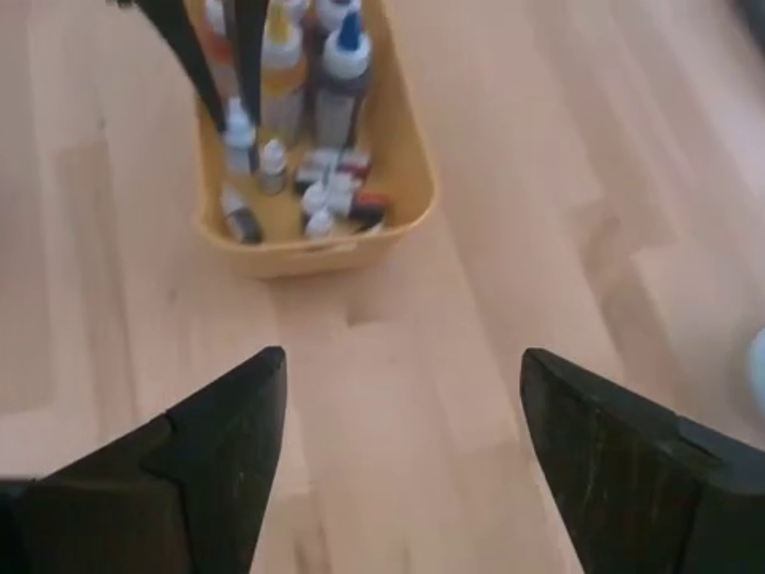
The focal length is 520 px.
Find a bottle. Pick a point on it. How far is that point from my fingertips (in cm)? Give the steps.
Where the fingertips would meet: at (416, 374), depth ~ 10.9 cm
Bottle: at (343, 80), depth ~ 32.2 cm
Ahead = object depth - fingertip depth = 32.2 - 10.9 = 21.3 cm
Right of the fingertips ~ -2.5 cm
Down from the fingertips ~ -14.7 cm
Total distance = sqrt(ahead**2 + right**2 + down**2) = sqrt(21.3**2 + (-2.5)**2 + (-14.7)**2) = 26.0 cm
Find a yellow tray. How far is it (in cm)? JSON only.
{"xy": [287, 255], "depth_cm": 30.2}
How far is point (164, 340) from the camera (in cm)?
33.7
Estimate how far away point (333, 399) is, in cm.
33.8
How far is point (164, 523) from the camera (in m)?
0.052
